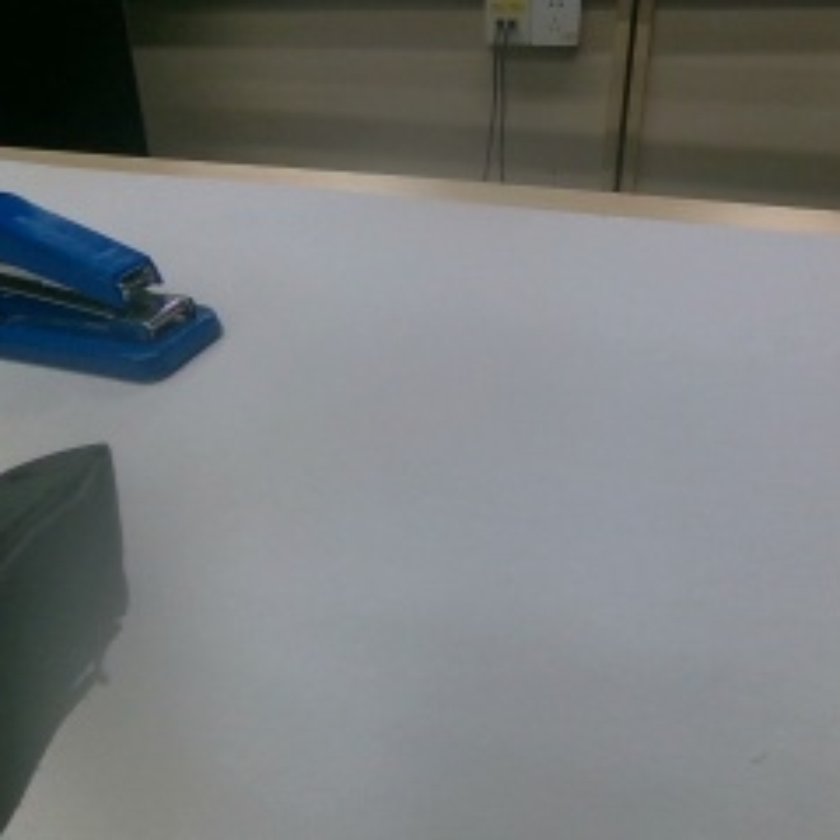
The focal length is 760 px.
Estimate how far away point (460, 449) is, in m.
0.25
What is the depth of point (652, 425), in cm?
25.1
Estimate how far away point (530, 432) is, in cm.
25.1
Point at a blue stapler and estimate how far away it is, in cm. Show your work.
Location: (54, 299)
Opposite edges: (47, 362), (73, 221)
Span in pixels = sqrt((73 - 47)^2 + (362 - 221)^2) = 143 px
Real span: about 5.8 cm
Depth = focal length * real span / span in pixels = 760 * 5.8 / 143 = 30.8 cm
